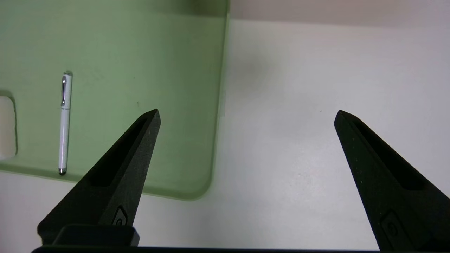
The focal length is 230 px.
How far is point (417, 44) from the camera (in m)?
0.26
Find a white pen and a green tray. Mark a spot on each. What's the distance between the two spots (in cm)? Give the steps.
White pen: pixel (66, 88), depth ≈ 30.1 cm
Green tray: pixel (138, 47), depth ≈ 29.3 cm
Gap in the image plane ≈ 11.1 cm
Depth gap = 30.1 - 29.3 = 0.8 cm
Straight-line distance = sqrt(gap in the image plane^2 + depth gap^2) = sqrt(11.1^2 + 0.8^2) = 11.1 cm
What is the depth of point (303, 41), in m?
0.28
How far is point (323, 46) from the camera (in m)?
0.27
